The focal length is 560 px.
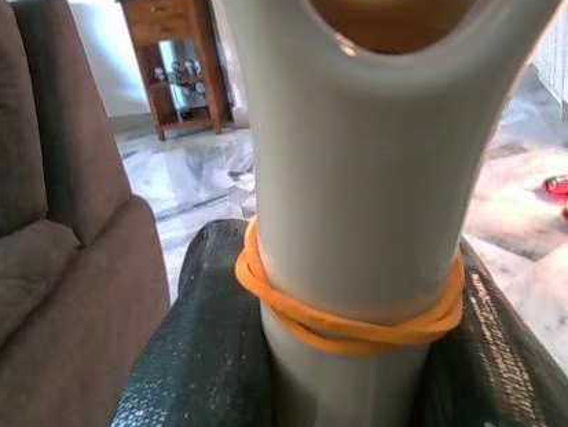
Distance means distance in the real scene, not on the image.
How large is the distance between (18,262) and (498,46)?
80.9cm

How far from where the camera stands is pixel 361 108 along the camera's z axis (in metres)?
0.070

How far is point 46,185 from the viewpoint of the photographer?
86.0cm

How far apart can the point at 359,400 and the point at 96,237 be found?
2.940 feet

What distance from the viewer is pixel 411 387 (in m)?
0.067

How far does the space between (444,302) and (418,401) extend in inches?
0.59

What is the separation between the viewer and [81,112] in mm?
901

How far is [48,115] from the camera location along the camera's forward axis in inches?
33.73

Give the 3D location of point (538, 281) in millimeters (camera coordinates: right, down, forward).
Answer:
(598, 160, 1317)

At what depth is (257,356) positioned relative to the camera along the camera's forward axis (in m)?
0.064

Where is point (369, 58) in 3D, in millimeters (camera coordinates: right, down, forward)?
(10, -19, 68)

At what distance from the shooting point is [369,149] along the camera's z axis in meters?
0.073

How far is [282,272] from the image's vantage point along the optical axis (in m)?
0.060

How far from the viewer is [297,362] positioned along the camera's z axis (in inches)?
2.51

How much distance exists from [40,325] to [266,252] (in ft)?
2.570

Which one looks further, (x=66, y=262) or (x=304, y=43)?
(x=66, y=262)

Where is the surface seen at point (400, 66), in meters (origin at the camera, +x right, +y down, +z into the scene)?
(0.014, -0.018, 0.068)

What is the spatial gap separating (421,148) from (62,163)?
878 mm

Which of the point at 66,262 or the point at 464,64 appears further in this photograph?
the point at 66,262

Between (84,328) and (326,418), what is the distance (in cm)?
82.9

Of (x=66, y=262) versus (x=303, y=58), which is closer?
(x=303, y=58)
